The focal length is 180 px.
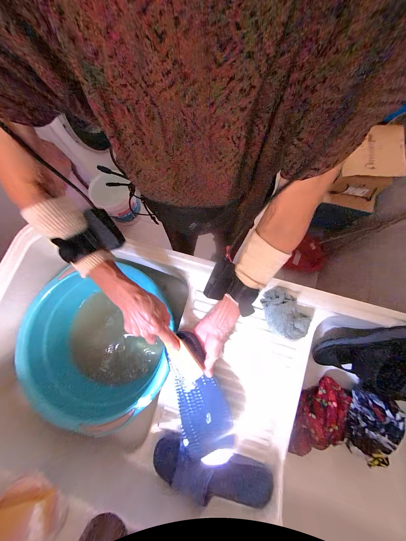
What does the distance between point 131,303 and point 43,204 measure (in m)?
0.188

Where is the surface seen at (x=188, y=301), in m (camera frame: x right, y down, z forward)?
(-0.036, 0.076, 0.439)

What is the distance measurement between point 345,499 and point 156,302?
26.13 inches

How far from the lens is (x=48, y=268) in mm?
485

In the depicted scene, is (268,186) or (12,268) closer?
(268,186)

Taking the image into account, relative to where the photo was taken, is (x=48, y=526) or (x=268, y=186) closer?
(x=268, y=186)

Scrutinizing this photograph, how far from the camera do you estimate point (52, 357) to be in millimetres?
476

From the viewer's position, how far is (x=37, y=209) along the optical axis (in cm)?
25.0

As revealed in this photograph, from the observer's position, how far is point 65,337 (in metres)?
0.510

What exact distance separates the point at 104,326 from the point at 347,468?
2.493 ft

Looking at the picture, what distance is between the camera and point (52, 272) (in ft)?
1.636

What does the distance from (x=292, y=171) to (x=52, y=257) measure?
0.593 m

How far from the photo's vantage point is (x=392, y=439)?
43.4 cm

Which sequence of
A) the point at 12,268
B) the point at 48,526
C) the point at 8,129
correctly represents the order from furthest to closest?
the point at 12,268
the point at 48,526
the point at 8,129

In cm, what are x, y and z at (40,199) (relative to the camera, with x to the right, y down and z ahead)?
(-22.5, -9.8, 24.7)

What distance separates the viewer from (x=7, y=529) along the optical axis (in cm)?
27.9

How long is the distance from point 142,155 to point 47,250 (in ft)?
1.413

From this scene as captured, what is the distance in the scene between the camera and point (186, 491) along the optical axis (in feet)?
1.188

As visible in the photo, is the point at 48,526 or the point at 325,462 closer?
the point at 48,526

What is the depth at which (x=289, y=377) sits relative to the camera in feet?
1.335

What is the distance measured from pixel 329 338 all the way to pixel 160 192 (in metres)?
0.611

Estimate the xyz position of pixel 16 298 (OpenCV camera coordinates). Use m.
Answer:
(-0.453, 0.068, 0.434)

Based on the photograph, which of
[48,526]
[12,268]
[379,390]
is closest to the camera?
[48,526]
